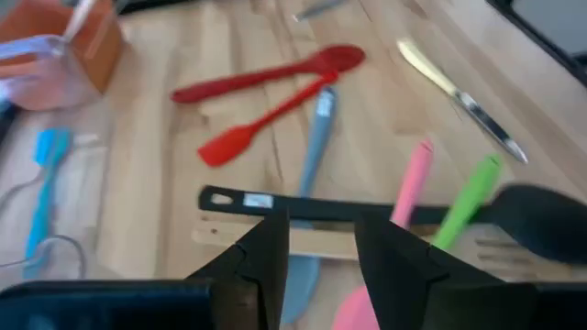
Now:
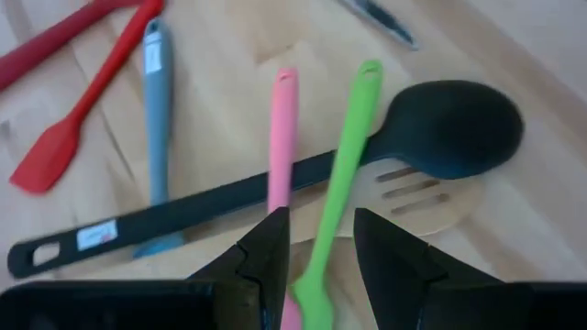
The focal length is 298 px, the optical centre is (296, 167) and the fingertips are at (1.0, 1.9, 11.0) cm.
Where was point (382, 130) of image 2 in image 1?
[491, 205]
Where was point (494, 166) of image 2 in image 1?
[584, 263]
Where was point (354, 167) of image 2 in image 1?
[463, 223]
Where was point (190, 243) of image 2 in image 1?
[317, 230]
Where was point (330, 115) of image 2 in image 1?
[444, 187]
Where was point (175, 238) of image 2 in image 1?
[306, 223]
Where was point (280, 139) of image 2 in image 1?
[410, 184]
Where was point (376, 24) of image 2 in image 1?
[495, 137]
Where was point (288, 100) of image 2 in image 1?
[422, 162]
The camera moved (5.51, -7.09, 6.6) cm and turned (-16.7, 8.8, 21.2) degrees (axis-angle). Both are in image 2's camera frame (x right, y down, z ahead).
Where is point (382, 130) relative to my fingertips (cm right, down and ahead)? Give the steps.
Same point in image 1: (491, 205)
Lens distortion: small
With the camera's turn undone = (491, 205) rotated by (16.7, -8.8, -21.2) degrees = (423, 58)
Disparity in y = 58 - 130 = -72 px
Pixels from centre = 58 - 167 = -109 px
Depth = (focal length * move down - pixels from centre * move ahead) / disparity = (298 * (-7.09) - (-109) * 6.6) / (-72) = (-2112.82 - (-719.4)) / (-72) = -1393.42 / (-72) = 19.4 cm
Right of the camera = (x - centre x) * depth / focal length = (382 - 296) * 19.4 / 298 = 5.6 cm
Down from the camera = (y - centre y) * depth / focal length = (130 - 167) * 19.4 / 298 = -2.4 cm
Offset = (right, down, depth) - fingertips = (5.6, -2.4, 19.4) - (1.0, 1.9, 11.0) = (4.6, -4.3, 8.4) cm
If I closed now, would that point be between the fingertips? no
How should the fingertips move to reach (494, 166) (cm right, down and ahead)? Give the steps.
Same point in image 1: (584, 263)
Lens distortion: small
With the camera's turn undone = (584, 263) rotated by (16.7, -8.8, -21.2) degrees = (505, 81)
Disparity in y = 81 - 166 = -85 px
Pixels from centre = 81 - 167 = -86 px
Depth = (focal length * move down - pixels from centre * move ahead) / disparity = (298 * (-7.09) - (-86) * 6.6) / (-85) = (-2112.82 - (-567.6)) / (-85) = -1545.22 / (-85) = 18.2 cm
Right of the camera: about 12.3 cm
Down from the camera: about -0.1 cm
Offset = (right, down, depth) - fingertips = (12.3, -0.1, 18.2) - (1.0, 1.9, 11.0) = (11.3, -2.0, 7.2) cm
If I closed now, would that point be between the fingertips? no
